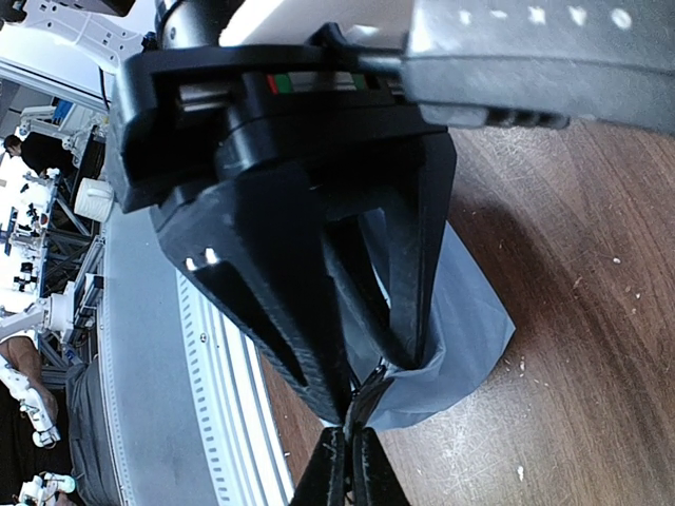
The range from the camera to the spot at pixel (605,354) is 14.2cm.
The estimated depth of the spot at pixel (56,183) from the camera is 275.1cm.
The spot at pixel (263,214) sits 6.5cm from the camera.
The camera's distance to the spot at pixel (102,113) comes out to 73.3cm.
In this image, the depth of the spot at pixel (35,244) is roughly 253.1cm.
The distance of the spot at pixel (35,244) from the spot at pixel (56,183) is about 64.7cm.
